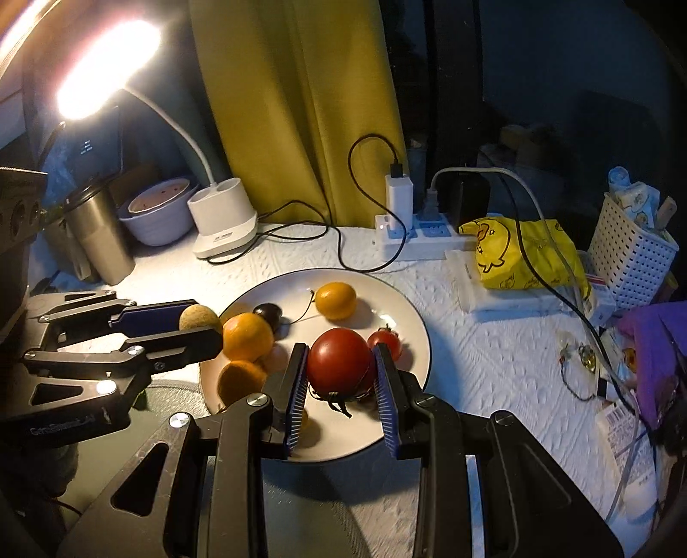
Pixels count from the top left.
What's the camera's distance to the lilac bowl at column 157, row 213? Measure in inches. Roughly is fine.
12 inches.
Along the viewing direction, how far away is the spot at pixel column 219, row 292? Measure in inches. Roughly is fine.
11 inches.
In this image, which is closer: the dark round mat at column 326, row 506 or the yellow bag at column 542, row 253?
The dark round mat.
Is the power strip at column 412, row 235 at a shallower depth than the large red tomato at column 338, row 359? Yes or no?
No.
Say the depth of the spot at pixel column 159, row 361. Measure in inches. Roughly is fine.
4 inches.
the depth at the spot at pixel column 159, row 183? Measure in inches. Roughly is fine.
15 inches.
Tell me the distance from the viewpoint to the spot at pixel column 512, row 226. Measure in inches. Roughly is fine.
8 inches.
